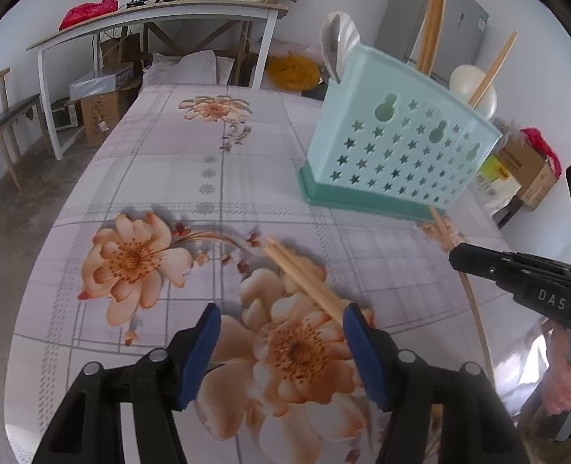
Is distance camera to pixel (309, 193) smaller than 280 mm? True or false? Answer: true
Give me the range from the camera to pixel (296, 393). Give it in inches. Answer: approx. 4.3 in
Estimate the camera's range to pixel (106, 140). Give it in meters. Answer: approx. 0.227 m
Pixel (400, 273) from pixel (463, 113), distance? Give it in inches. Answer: approx. 6.2 in
